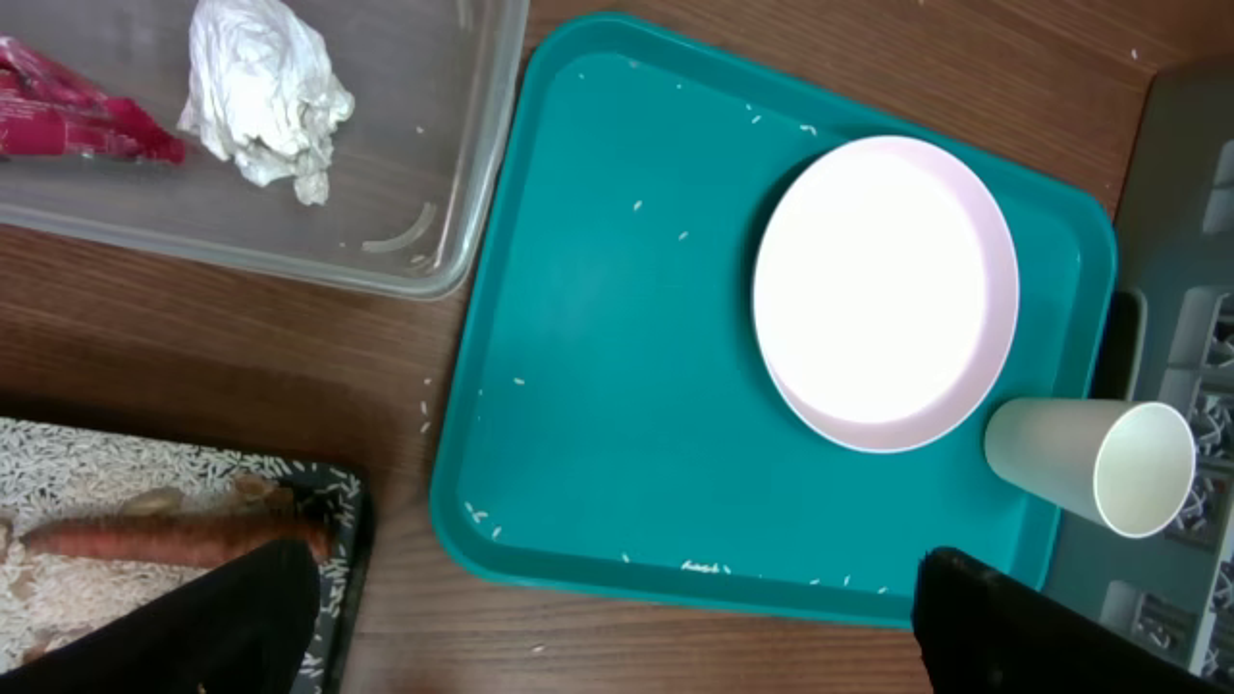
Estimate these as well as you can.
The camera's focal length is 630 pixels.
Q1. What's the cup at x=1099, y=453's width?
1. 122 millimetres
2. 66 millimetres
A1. 2

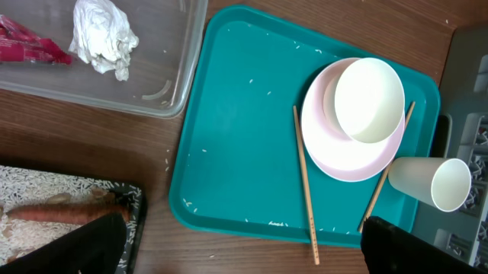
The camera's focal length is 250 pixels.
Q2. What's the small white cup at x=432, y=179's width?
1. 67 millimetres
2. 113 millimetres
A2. 1

